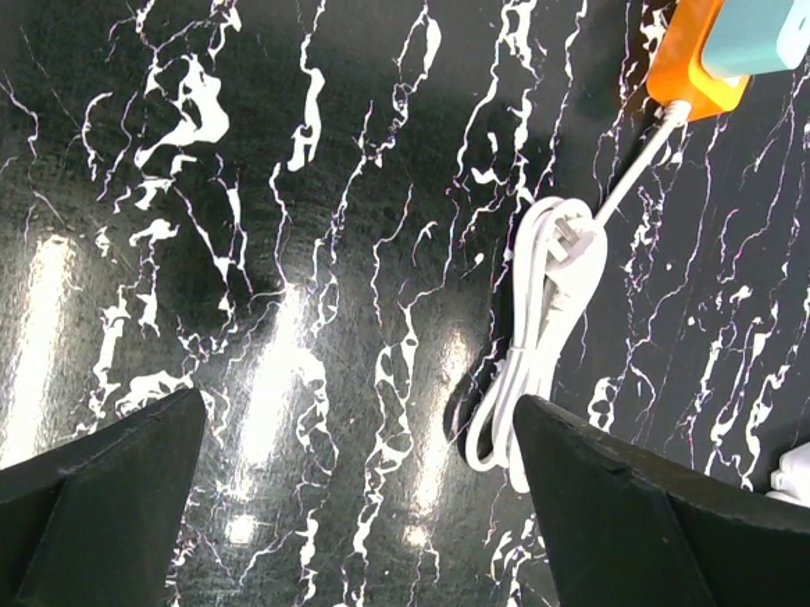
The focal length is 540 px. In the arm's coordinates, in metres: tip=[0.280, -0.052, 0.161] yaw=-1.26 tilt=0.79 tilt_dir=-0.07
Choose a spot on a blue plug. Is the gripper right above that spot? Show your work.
Blue plug: at (759, 38)
Going straight down, the gripper lands at: (263, 334)
Error right in the picture ≈ 0.254 m
Error up in the picture ≈ 0.163 m
Picture right, in the arm's axes = (cos(yaw), sin(yaw)) = (cos(-1.26), sin(-1.26)) = (0.306, -0.952)
Picture up, in the arm's axes = (-sin(yaw), cos(yaw)) = (0.952, 0.306)
Move = error right × picture right + error up × picture up = 0.254 × (0.306, -0.952) + 0.163 × (0.952, 0.306) = (0.233, -0.192) m
Goal = tip + move = (0.280, -0.052) + (0.233, -0.192) = (0.513, -0.244) m
Distance to move = √(0.233² + (-0.192)²) = 0.302 m
Lined up (within 0.02 m)? 0.302 ≥ 0.02, so no
